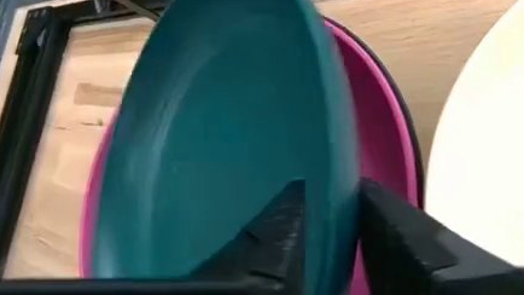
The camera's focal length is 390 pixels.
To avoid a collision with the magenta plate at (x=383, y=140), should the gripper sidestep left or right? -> left
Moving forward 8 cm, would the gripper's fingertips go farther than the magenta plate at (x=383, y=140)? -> yes
